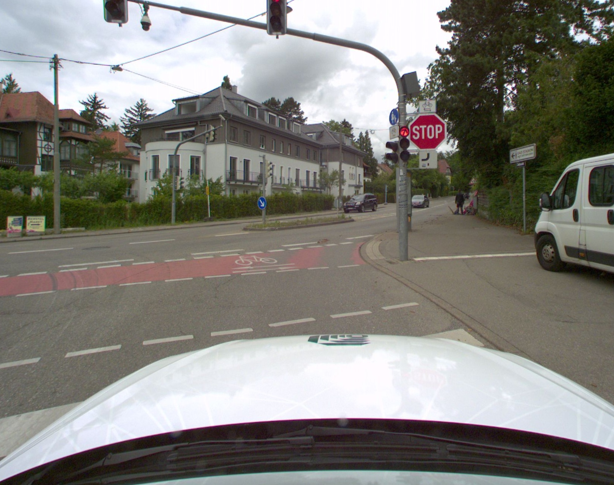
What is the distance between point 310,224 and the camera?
61.7 ft

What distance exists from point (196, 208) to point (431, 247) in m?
20.9

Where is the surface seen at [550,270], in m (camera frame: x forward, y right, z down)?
(7.12, 4.85, 0.54)

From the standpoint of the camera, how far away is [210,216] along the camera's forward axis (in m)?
27.9

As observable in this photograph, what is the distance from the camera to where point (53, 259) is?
10.6m

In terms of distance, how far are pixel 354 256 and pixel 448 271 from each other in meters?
2.65

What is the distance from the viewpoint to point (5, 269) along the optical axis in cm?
908

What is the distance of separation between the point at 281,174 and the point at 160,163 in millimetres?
14093

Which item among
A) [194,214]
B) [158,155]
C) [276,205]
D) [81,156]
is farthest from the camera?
[81,156]

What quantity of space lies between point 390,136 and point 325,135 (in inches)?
2155

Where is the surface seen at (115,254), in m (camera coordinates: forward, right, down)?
(11.14, -5.49, 0.27)

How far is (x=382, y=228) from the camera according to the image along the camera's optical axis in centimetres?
1724

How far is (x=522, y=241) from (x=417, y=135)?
17.5 ft

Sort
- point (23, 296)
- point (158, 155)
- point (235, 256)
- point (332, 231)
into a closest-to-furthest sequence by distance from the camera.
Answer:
point (23, 296)
point (235, 256)
point (332, 231)
point (158, 155)

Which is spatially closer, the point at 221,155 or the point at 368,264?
the point at 368,264

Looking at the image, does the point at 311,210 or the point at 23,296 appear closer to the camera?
the point at 23,296

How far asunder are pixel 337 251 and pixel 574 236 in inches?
233

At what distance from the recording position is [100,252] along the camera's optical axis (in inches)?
462

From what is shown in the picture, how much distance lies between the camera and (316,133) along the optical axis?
60292 millimetres

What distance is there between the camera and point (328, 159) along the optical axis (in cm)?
5869

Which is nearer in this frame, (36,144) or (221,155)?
(221,155)

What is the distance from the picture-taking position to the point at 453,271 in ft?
24.5

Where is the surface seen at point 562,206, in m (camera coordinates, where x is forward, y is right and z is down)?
(6.76, 4.96, -0.68)
